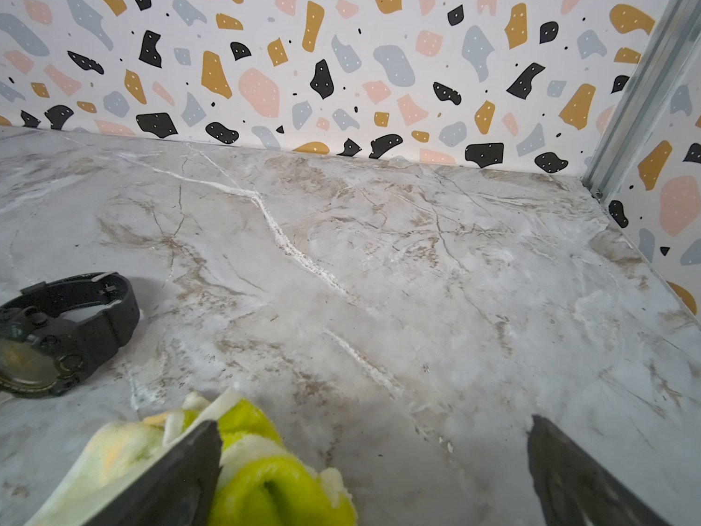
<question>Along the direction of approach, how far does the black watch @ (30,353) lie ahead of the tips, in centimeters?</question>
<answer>6.3 cm from the fingertips.</answer>
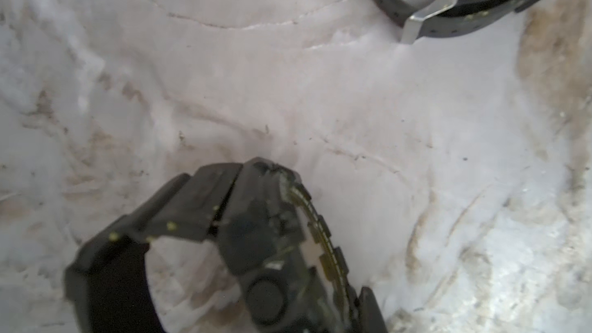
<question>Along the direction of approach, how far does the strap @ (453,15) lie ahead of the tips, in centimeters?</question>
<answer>3.0 cm from the fingertips.</answer>
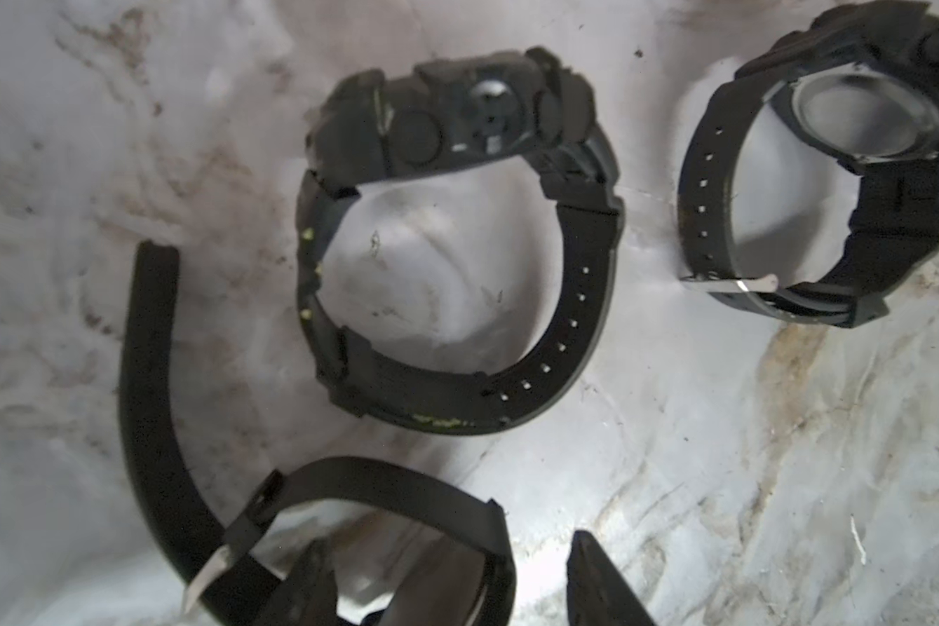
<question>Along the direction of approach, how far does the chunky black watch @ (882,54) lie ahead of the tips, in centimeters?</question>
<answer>6.9 cm from the fingertips.</answer>
